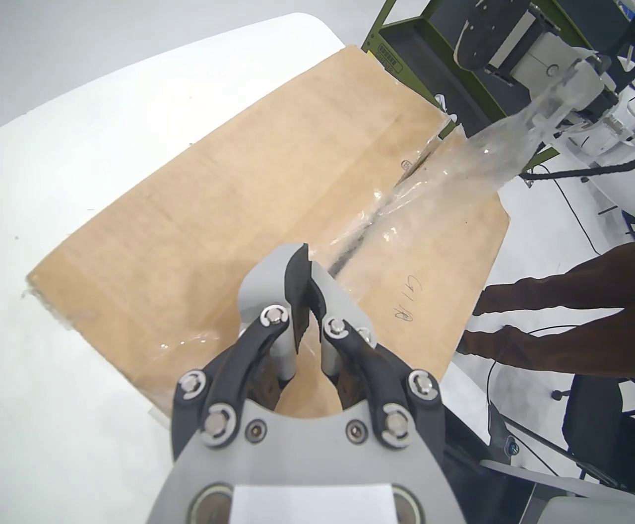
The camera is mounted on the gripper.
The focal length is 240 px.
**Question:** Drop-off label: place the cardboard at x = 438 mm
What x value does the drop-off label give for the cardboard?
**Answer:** 438 mm

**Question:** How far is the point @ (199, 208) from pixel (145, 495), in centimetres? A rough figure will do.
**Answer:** roughly 31 centimeters

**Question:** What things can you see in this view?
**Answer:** Brown cardboard, clear plastic, a white table, a gripper, another robot arm, a person's legs, a dark chair and a green-edged rack

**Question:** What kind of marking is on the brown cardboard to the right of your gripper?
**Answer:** Small dark handwriting

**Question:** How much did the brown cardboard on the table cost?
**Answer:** I can't tell its price from the photo.

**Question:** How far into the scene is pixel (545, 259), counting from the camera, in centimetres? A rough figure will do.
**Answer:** roughly 153 centimeters

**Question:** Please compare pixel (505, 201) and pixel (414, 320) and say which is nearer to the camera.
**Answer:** pixel (414, 320)

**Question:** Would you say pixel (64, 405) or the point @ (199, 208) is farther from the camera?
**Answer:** pixel (64, 405)

